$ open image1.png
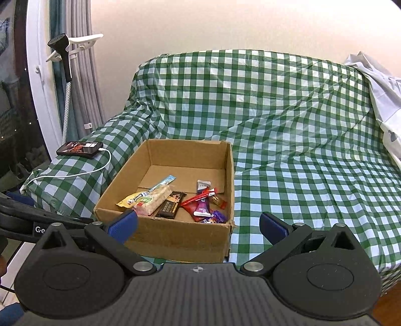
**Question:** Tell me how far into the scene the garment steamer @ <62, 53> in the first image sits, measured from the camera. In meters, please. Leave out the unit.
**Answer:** 0.584

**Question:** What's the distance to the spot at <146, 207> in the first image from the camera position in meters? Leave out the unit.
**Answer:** 0.428

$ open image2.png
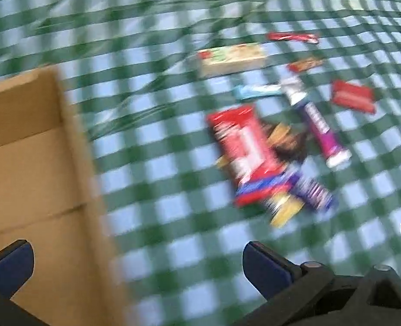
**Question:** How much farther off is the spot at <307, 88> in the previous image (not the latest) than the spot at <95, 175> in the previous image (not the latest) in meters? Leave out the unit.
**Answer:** 0.222

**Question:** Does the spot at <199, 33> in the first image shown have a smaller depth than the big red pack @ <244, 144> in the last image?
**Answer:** no

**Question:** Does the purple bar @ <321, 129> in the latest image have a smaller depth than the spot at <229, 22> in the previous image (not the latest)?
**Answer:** yes

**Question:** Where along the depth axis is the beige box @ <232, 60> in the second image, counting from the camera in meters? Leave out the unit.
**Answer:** 0.482

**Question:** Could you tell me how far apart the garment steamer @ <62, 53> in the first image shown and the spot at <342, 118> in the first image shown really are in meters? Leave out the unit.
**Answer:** 1.363

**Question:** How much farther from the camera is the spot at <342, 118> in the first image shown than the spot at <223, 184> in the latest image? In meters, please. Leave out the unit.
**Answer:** 0.279

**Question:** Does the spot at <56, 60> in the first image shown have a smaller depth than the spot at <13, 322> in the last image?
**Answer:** no

